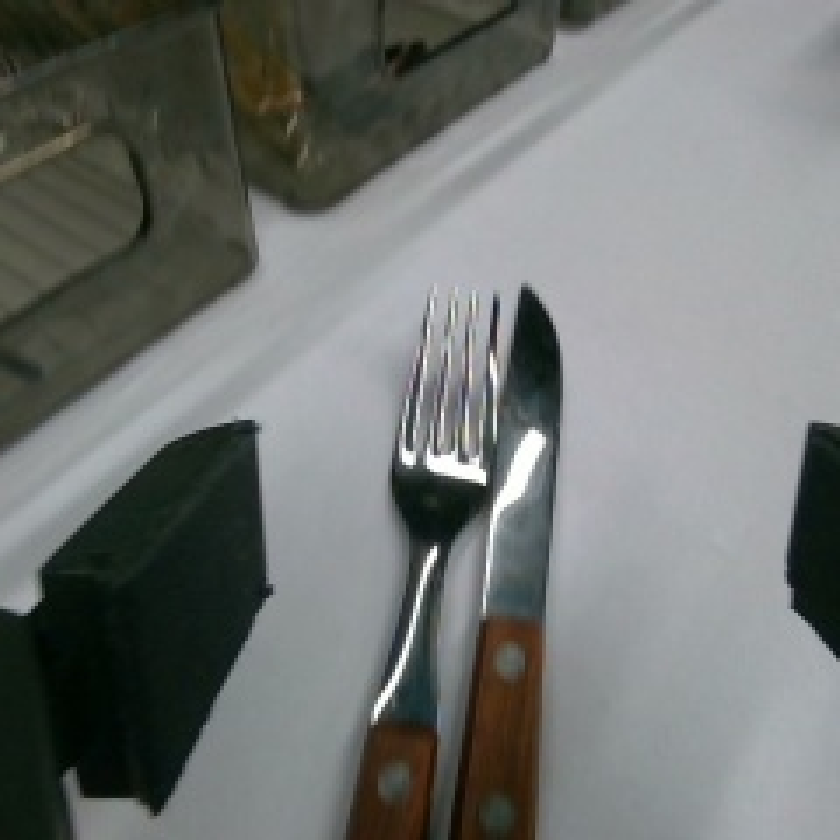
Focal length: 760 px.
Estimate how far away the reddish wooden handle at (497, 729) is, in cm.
14.1
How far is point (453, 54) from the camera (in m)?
0.254
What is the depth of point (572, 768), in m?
0.143
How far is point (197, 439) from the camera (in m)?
0.090
